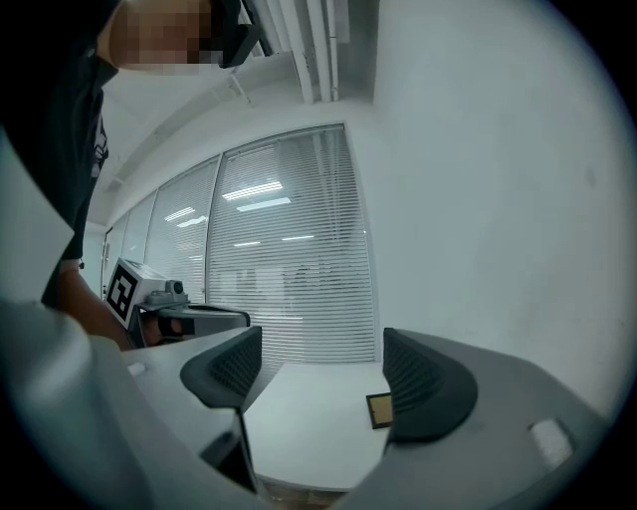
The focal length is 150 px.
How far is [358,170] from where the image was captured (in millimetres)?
925

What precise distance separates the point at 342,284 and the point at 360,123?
1.294 metres

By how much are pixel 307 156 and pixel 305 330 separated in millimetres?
1169

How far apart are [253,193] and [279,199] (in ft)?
0.738

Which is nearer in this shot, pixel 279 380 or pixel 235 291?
pixel 279 380

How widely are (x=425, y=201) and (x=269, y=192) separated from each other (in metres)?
1.021

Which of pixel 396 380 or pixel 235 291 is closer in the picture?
pixel 396 380

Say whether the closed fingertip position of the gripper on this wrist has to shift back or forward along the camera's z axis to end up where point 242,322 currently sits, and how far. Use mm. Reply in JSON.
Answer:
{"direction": "forward", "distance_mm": 56}

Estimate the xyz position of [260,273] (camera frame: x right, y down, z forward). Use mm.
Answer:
(-359, 122, 883)

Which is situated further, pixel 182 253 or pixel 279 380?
pixel 182 253

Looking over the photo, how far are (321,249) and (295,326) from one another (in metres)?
0.466

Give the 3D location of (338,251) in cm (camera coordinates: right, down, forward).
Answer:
(11.4, -1.1, 84.9)

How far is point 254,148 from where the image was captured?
1100 millimetres

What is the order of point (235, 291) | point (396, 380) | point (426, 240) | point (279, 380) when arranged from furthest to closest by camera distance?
1. point (235, 291)
2. point (426, 240)
3. point (279, 380)
4. point (396, 380)

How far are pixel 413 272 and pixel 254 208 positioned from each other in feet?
3.572

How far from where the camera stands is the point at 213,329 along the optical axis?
0.450 feet

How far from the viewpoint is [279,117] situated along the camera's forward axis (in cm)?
112.7

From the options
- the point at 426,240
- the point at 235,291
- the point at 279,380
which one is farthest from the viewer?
the point at 235,291

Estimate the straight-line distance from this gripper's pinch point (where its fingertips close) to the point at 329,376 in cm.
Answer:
73.7

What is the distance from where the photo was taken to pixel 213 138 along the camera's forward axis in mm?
1222

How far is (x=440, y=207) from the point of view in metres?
0.664

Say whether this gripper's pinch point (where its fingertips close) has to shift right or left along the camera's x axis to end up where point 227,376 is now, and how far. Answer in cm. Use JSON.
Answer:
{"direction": "left", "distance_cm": 3.3}

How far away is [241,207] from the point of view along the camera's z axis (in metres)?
0.994

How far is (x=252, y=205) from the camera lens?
3.225 feet

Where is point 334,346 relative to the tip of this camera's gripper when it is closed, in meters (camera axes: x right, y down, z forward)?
(0.095, 0.457, 0.643)

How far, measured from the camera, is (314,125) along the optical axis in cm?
104.3

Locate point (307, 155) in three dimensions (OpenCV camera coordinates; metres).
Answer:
(-0.088, -0.729, 1.006)
